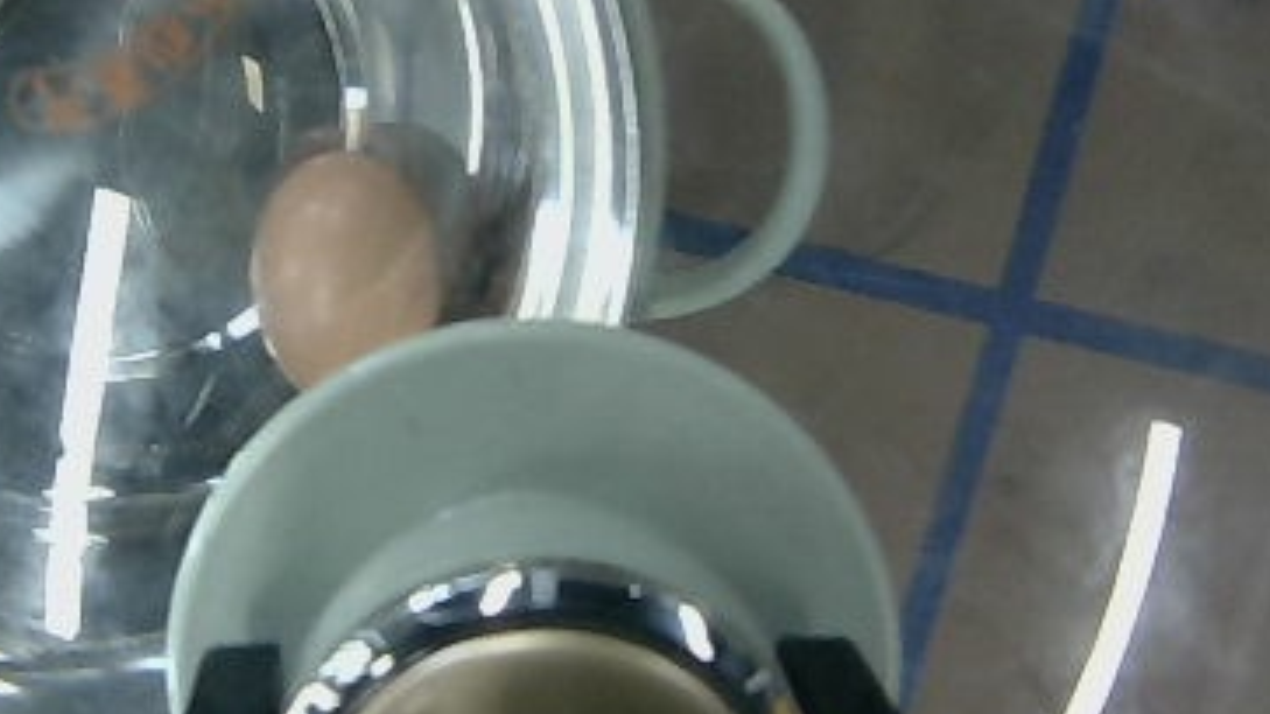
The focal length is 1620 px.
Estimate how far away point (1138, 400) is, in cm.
43.4
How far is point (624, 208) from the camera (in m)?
0.29
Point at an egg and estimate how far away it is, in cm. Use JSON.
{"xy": [344, 267], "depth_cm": 28.8}
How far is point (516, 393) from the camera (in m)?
0.16
